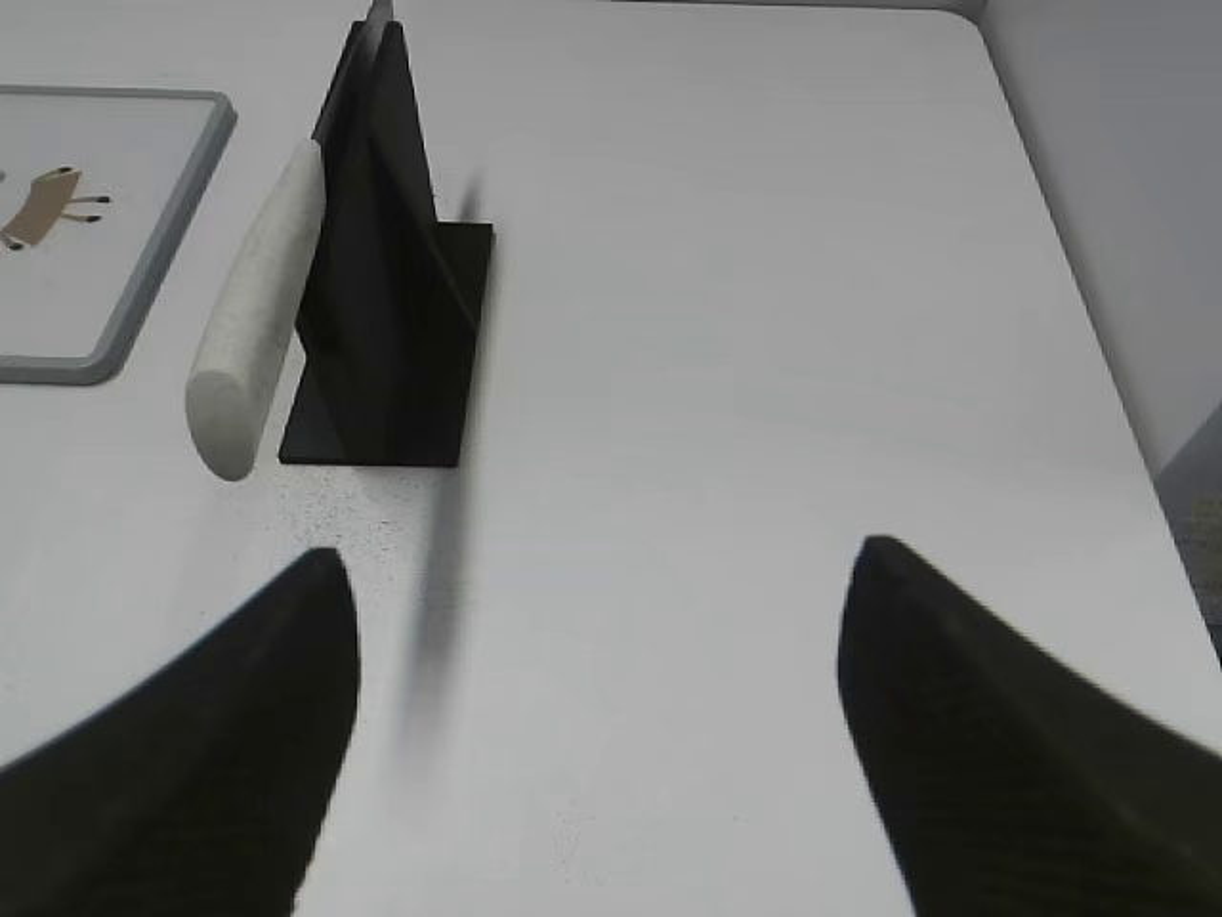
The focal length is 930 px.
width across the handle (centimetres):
2.2
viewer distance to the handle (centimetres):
25.7
